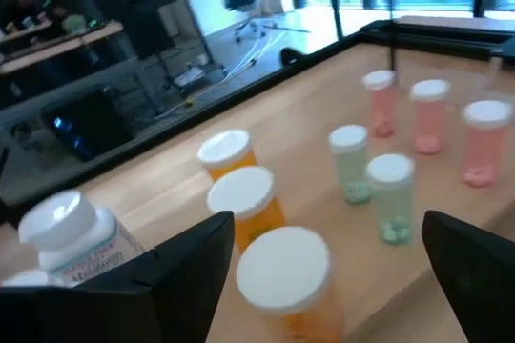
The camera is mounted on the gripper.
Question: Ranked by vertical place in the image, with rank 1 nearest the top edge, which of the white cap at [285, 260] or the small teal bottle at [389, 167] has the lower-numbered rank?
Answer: the small teal bottle

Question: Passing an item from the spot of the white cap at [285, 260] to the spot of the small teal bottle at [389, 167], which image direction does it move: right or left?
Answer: right

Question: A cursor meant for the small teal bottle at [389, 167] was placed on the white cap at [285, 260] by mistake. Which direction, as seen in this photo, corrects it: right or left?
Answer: right

